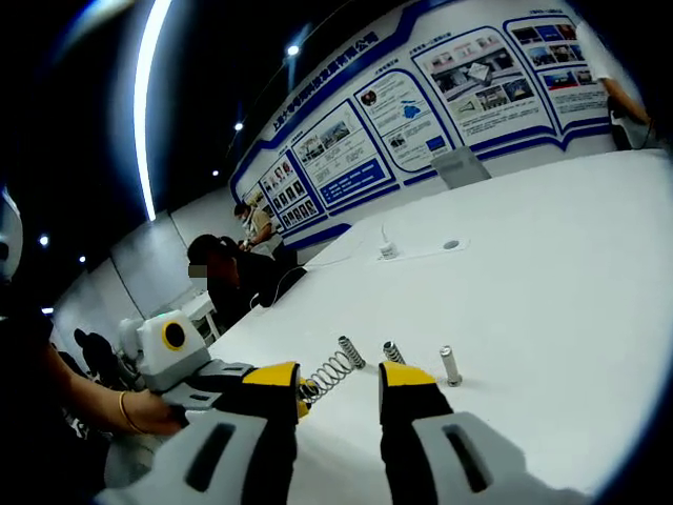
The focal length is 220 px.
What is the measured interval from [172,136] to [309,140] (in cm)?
206.3

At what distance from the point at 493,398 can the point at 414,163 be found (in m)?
2.283

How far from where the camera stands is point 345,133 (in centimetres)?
225.4

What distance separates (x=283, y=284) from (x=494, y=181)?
96.0 centimetres

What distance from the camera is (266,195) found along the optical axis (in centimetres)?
380.1

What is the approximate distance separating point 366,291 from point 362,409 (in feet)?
0.967

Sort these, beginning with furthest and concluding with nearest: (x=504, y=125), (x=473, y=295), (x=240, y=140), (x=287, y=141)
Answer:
(x=240, y=140) → (x=287, y=141) → (x=504, y=125) → (x=473, y=295)

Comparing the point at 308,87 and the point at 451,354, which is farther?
the point at 308,87

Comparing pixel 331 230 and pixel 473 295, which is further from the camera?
pixel 331 230

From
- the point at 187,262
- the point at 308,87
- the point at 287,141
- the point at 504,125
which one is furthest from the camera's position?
the point at 187,262

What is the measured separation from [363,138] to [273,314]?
219.2 centimetres

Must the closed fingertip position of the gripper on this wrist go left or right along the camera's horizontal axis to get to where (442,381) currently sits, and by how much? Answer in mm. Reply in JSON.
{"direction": "right", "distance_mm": 110}

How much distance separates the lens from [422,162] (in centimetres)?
197.5

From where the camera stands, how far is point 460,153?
1.243m

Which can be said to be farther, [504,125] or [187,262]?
[187,262]

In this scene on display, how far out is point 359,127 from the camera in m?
2.119

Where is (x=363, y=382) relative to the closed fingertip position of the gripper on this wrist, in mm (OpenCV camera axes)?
(26, 101, 136)

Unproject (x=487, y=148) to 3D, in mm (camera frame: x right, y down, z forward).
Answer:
(1330, -1008, 1488)

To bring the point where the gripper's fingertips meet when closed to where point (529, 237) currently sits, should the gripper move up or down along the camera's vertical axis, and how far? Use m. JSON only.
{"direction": "up", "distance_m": 0.106}

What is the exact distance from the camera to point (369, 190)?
2.566 m

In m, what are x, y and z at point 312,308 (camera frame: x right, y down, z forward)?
(-0.071, 0.125, 0.555)

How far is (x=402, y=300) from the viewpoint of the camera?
39.0 cm

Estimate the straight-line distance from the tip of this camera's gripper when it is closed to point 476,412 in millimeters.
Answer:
152

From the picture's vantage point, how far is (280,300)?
0.747m

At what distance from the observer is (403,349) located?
28.0cm

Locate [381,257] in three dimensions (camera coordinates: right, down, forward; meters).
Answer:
(0.119, -0.009, 0.637)

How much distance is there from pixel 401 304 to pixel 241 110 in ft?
12.178
